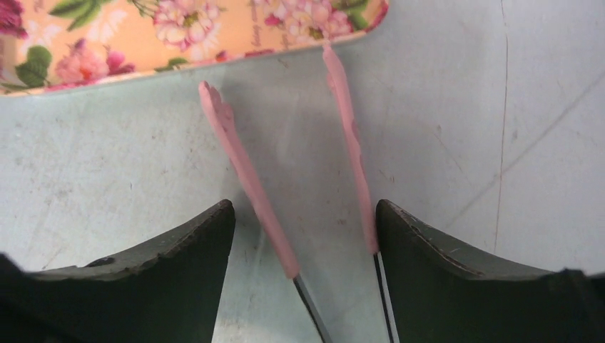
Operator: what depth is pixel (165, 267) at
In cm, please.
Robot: About 7.8 cm.
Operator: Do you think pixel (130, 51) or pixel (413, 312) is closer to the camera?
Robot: Pixel (413, 312).
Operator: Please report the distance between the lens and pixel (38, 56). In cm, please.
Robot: About 16.7 cm.
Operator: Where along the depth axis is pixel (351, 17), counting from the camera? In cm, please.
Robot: About 16.6 cm.
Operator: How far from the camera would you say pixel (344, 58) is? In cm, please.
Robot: About 16.6 cm.
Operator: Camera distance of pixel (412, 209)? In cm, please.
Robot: About 15.2 cm.
